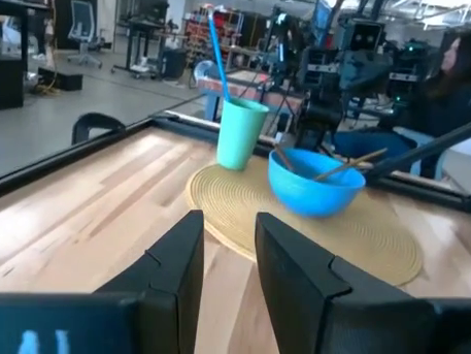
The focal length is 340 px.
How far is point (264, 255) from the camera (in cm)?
9.4
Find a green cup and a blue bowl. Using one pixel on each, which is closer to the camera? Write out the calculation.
Green cup: at (245, 111), depth ≈ 59.4 cm
Blue bowl: at (311, 198), depth ≈ 48.7 cm
Depths: 48.7 < 59.4
Closer: blue bowl
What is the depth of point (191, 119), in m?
0.891
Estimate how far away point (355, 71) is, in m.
0.506
